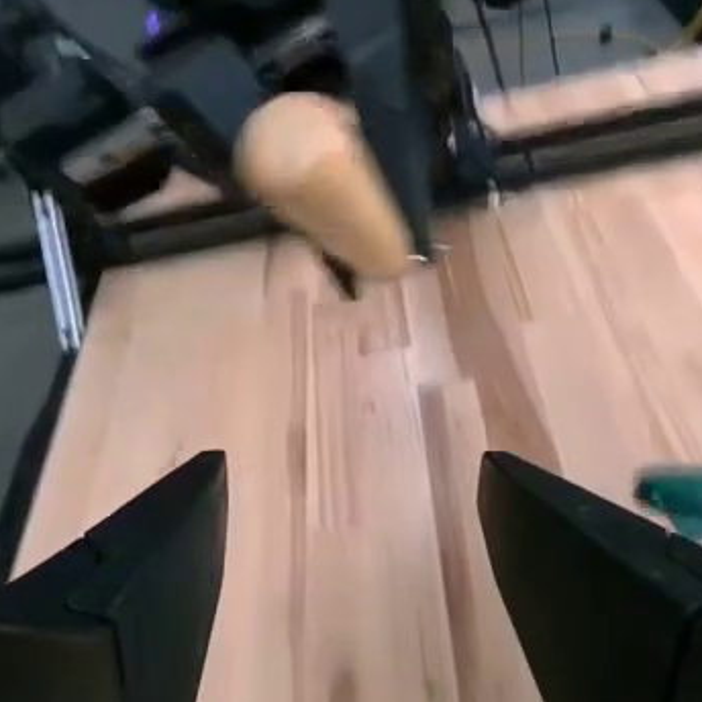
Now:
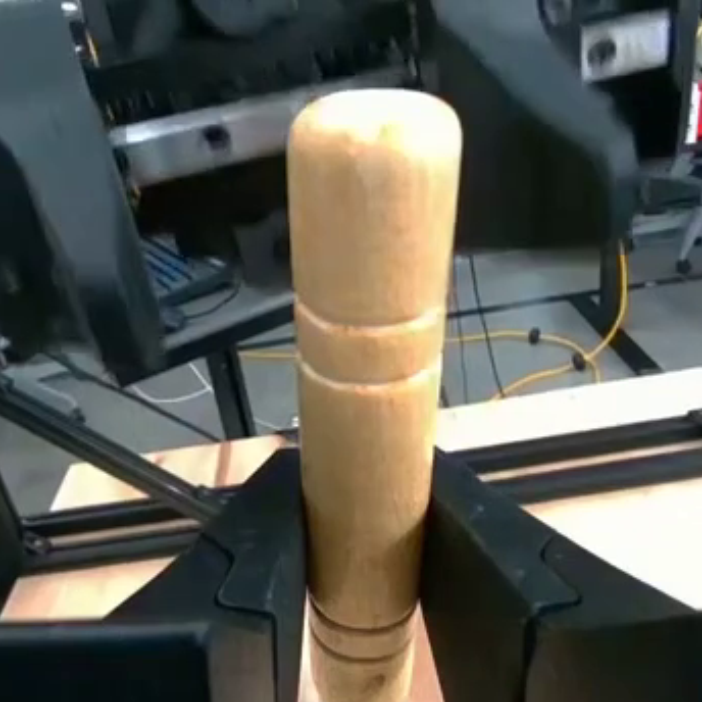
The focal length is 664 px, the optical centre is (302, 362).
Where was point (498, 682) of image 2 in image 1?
on the gripper
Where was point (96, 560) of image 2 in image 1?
[168, 252]
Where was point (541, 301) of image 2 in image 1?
out of view
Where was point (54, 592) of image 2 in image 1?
[135, 281]
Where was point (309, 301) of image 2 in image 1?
moved
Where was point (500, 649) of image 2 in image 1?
on the gripper
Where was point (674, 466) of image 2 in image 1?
out of view
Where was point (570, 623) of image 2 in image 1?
on the gripper
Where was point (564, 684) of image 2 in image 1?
on the gripper
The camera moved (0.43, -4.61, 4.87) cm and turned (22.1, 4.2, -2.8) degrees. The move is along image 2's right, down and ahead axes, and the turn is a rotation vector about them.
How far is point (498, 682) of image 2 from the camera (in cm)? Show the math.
Match in image 1: it moves with the camera, so can't triangulate
Depth by eye ≈ 6.7 cm
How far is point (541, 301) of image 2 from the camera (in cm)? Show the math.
Match in image 1: out of view, so can't triangulate
Depth by eye ≈ 304.2 cm
